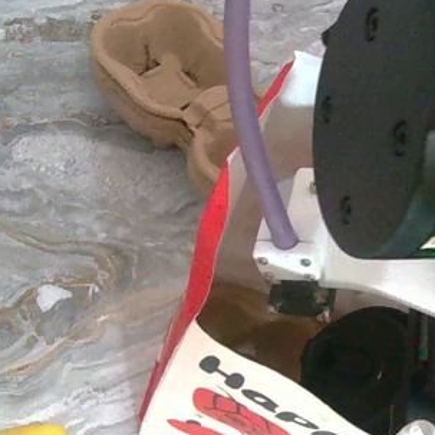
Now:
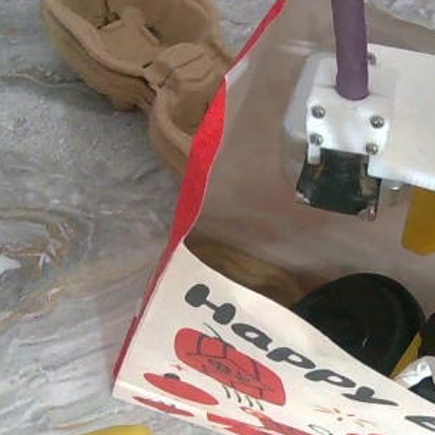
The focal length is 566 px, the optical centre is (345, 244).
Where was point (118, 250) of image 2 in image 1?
[160, 279]
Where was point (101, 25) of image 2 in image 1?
[142, 71]
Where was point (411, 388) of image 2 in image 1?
moved
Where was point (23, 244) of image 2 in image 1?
[74, 276]
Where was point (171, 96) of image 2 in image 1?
[207, 136]
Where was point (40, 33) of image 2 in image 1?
[87, 80]
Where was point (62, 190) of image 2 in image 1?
[109, 224]
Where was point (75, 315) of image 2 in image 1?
[122, 340]
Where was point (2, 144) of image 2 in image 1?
[54, 183]
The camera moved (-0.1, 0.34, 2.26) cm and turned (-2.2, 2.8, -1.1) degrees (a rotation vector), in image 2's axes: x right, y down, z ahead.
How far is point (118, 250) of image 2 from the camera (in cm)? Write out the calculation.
Match in image 1: (160, 279)
Lens distortion: small
Corrected for the turn = (160, 279) rotated by (2.2, -2.8, 1.1) degrees = (129, 254)
Shift in x = 129 − 118 = 11 px
Pixels from centre = 129 − 345 = -216 px
Depth = (focal length × move right − pixels from centre × move ahead) / shift = (566 × (-0.1) − (-216) × 2.26) / 11 = (-56.6 − (-488.16)) / 11 = 431.56 / 11 = 39.2 cm
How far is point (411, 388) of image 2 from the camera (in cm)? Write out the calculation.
Match in image 1: it moved, so can't triangulate
Depth ≈ 16.9 cm
